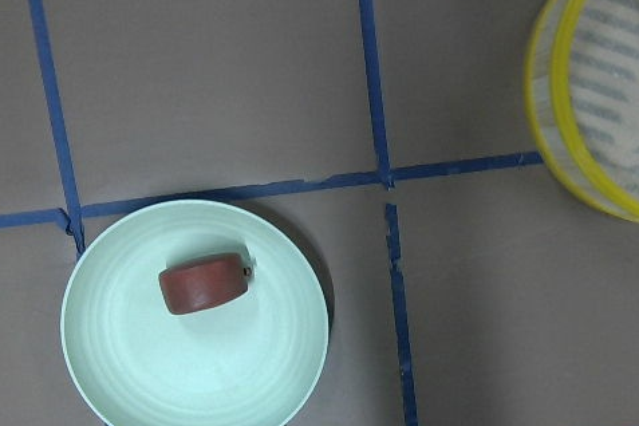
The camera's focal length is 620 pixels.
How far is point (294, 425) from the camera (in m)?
0.509
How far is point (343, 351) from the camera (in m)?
0.502
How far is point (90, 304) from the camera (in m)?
0.478
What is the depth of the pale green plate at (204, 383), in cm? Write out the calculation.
Physical span ≈ 20.1 cm
Edge pixels: (101, 235), (287, 421)
Span in pixels = sqrt((287 - 101)^2 + (421 - 235)^2) = 263 px
Distance = focal length * physical span / span in pixels = 620 * 20.1 / 263 = 47.4 cm
